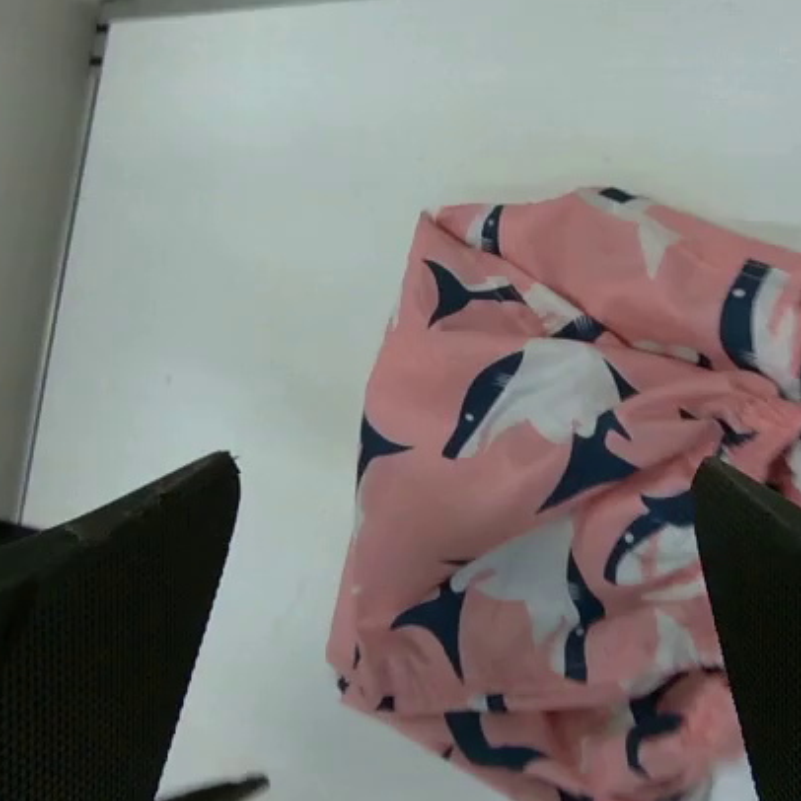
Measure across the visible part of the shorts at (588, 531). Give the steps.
Actual size ≈ 29.7 cm
Opposite edges: (497, 788), (700, 220)
Size in the image = sqrt((700 - 497)^2 + (788 - 220)^2) = 603 px
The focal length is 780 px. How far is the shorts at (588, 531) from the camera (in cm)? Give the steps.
Distance from the camera = focal length * actual size / size in the image = 780 * 29.7 / 603 = 38.4 cm
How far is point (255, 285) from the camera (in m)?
0.53
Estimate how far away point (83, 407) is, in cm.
61.4
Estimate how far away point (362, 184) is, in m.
0.49
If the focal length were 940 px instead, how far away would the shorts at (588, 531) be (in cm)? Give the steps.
Distance from the camera = focal length * actual size / size in the image = 940 * 29.7 / 603 = 46.3 cm
